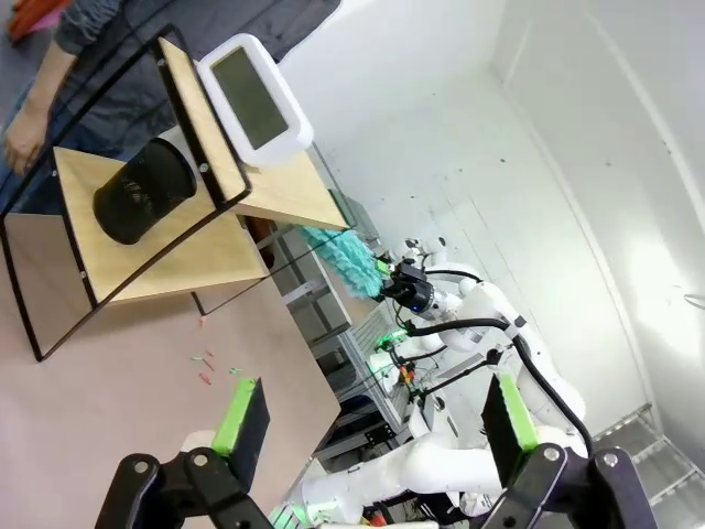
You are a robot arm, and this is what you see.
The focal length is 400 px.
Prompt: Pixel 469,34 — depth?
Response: 243.3 centimetres

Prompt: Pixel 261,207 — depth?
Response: 35.5 centimetres

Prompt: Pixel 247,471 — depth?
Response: 10.4 centimetres

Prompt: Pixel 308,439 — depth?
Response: 86.6 centimetres

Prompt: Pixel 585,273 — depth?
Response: 307.7 centimetres

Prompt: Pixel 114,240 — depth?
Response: 39.5 centimetres

